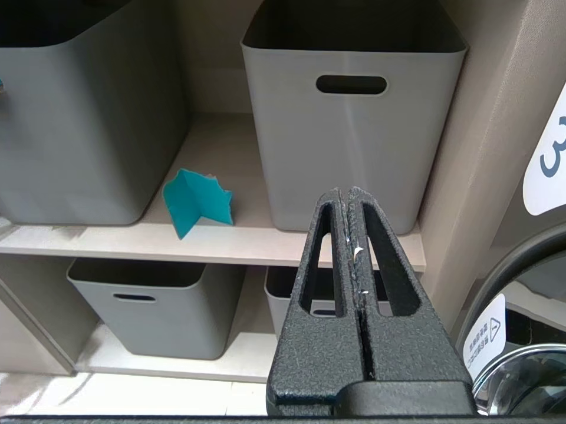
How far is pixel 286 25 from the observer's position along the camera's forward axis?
0.701 meters

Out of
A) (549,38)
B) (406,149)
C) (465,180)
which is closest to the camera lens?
(549,38)

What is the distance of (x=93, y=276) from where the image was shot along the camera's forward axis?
79.2 centimetres

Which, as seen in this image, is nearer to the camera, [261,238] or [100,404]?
[261,238]

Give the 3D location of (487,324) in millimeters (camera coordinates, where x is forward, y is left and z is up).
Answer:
(322, -180, -99)

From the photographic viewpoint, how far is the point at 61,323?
0.863 m

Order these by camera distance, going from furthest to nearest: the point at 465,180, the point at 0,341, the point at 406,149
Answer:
the point at 0,341 → the point at 406,149 → the point at 465,180

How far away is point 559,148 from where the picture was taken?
22.9 cm

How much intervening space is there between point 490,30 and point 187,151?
24.14 inches

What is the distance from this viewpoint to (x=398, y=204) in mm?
551

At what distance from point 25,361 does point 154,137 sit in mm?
607

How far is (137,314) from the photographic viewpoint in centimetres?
77.8

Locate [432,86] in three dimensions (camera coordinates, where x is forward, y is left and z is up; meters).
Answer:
(0.418, -0.168, 0.140)

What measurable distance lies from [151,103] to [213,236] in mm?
256

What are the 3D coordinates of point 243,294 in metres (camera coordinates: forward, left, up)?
(1.014, 0.098, -0.216)

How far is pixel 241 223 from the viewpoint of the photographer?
655mm

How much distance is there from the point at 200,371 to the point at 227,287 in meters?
0.203

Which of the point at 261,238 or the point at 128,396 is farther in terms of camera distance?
the point at 128,396

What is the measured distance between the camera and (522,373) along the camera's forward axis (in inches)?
10.48

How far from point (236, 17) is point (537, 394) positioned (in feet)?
2.514

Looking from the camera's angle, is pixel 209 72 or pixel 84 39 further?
pixel 209 72

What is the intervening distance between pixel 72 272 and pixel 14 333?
0.205m

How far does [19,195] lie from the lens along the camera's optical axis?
627 millimetres
